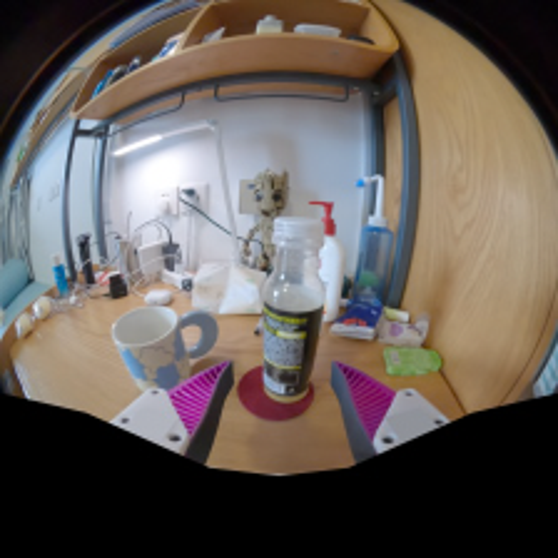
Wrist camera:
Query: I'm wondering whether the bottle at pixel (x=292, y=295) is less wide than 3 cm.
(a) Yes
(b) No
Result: b
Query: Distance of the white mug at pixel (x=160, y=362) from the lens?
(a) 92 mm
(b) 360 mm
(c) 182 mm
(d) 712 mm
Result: c
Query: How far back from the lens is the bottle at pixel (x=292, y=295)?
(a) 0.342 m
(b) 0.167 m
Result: b
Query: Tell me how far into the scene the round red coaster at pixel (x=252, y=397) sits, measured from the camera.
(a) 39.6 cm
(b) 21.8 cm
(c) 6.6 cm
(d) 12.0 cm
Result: b
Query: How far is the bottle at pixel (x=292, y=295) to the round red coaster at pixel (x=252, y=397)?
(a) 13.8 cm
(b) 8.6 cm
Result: a
